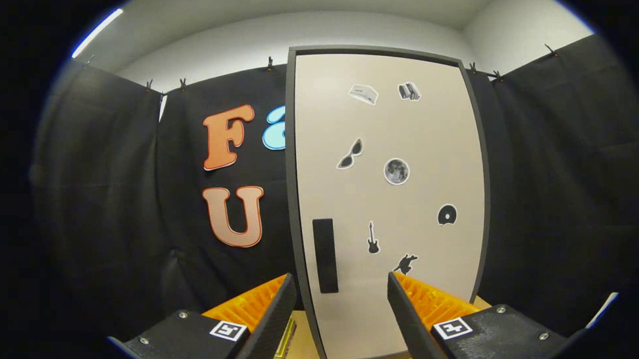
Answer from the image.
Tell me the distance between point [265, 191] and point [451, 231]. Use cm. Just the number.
67.1
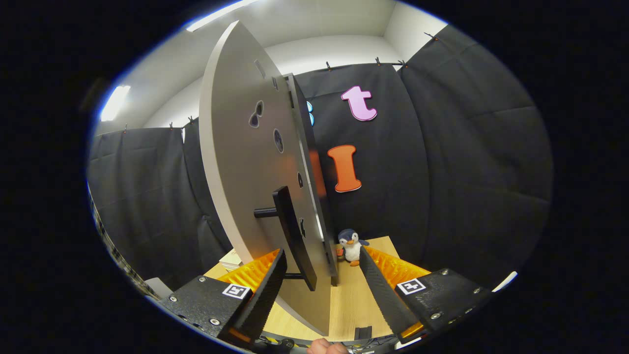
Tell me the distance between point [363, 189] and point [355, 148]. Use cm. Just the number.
26.4
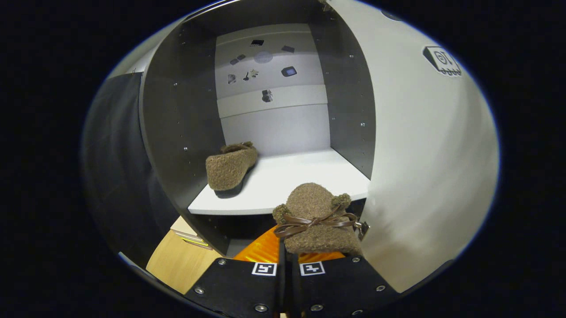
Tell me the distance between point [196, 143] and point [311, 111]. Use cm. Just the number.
33.7
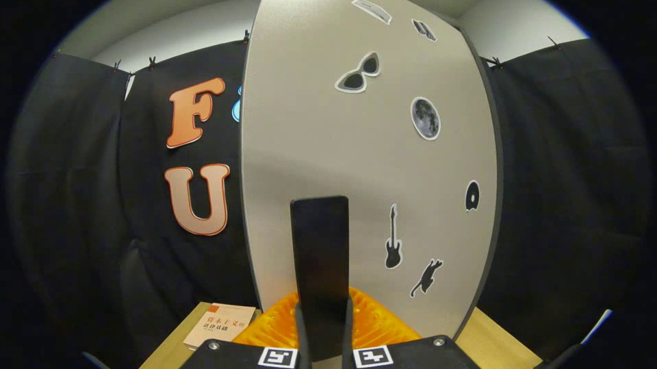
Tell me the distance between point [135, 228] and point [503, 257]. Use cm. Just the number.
162.8
